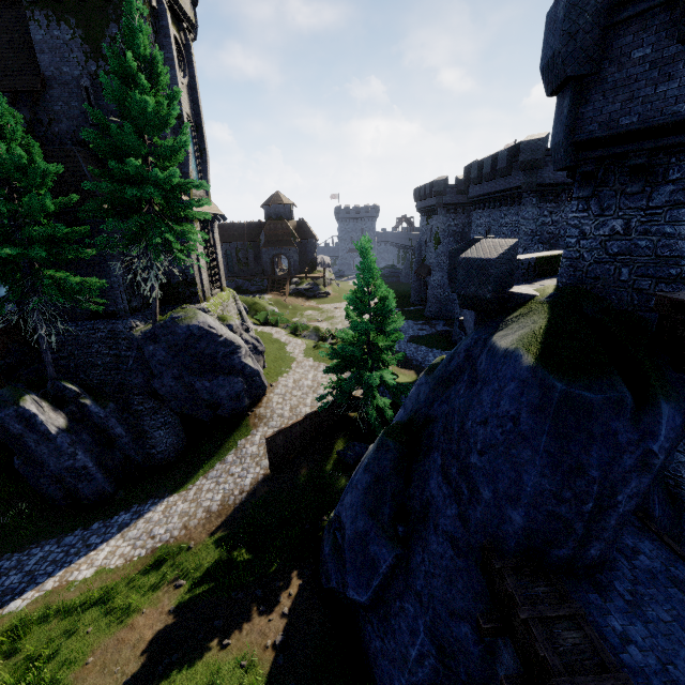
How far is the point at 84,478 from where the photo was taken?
1659 cm

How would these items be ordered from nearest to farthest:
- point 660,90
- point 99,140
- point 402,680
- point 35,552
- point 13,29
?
point 660,90, point 402,680, point 99,140, point 35,552, point 13,29

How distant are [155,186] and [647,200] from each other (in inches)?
651

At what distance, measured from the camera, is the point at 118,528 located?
15.6m

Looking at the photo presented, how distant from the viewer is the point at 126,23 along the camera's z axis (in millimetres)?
13172

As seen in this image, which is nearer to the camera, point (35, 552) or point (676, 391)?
point (676, 391)

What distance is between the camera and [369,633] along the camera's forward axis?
10.4 meters

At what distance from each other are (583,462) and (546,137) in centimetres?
2378

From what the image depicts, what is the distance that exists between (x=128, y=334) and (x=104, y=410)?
4.13 metres

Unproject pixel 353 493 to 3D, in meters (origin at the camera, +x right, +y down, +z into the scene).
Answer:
(0.39, 5.22, 11.81)

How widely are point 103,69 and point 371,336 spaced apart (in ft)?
65.4

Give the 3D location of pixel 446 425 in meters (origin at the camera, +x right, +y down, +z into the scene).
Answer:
(3.02, 2.40, 9.92)

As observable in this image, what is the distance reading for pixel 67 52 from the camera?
1766cm

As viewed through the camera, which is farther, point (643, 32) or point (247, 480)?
point (247, 480)

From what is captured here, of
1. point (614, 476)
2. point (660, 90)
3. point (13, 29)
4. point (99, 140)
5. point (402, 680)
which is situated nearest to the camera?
point (614, 476)

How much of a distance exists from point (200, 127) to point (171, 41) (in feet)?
15.4

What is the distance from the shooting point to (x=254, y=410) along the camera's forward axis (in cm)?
2078

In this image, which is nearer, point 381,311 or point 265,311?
point 381,311

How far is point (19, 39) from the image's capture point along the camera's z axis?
18469 mm

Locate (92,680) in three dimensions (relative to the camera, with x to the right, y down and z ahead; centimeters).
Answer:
(-751, 1015, 1030)

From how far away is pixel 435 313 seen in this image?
4591 cm

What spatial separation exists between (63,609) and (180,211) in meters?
16.1

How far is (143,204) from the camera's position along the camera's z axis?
52.1 feet
